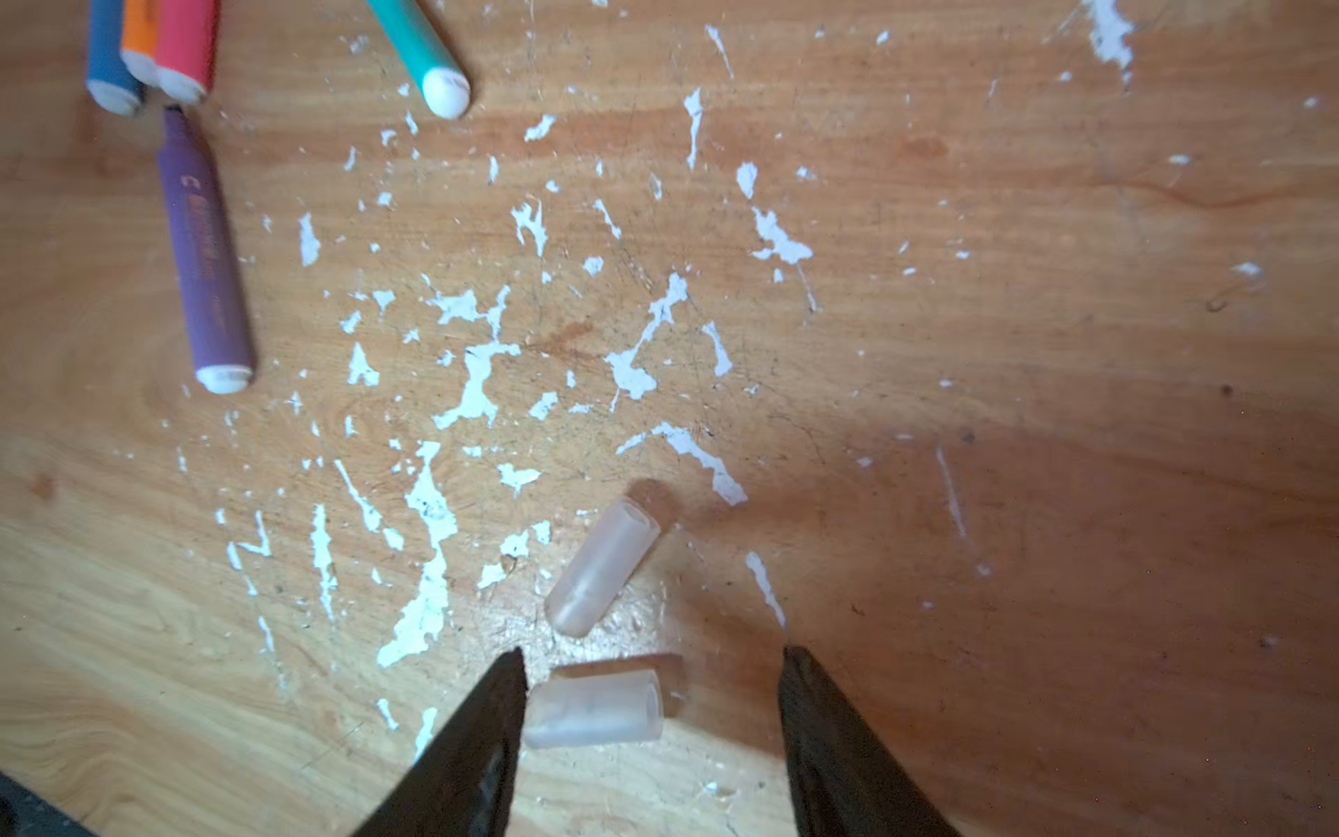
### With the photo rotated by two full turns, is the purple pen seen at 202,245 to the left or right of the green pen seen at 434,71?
left

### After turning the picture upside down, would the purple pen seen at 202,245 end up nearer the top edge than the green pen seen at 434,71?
yes

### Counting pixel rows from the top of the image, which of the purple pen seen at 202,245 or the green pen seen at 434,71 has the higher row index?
the purple pen

